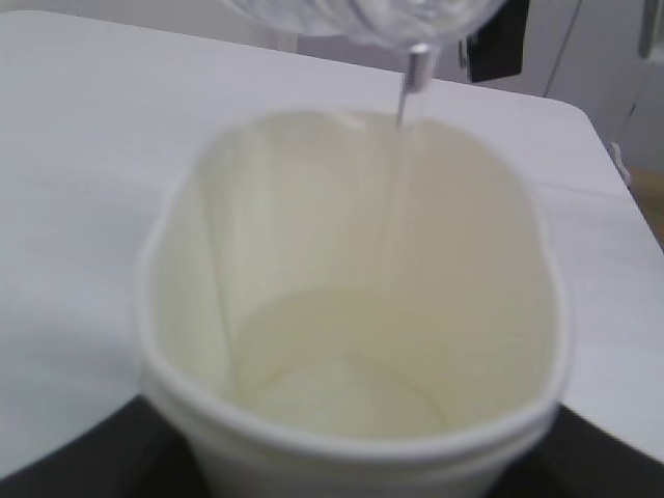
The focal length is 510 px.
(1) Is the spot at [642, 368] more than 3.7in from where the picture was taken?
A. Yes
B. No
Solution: A.
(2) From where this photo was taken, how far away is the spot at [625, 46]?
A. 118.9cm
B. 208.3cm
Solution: A.
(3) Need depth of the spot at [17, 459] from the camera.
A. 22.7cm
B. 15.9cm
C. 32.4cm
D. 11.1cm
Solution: B.
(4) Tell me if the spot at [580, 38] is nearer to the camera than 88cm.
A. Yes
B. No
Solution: B.
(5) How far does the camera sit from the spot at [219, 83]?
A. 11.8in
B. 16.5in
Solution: B.
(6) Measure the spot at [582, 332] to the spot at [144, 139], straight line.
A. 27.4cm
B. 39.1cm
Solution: A.
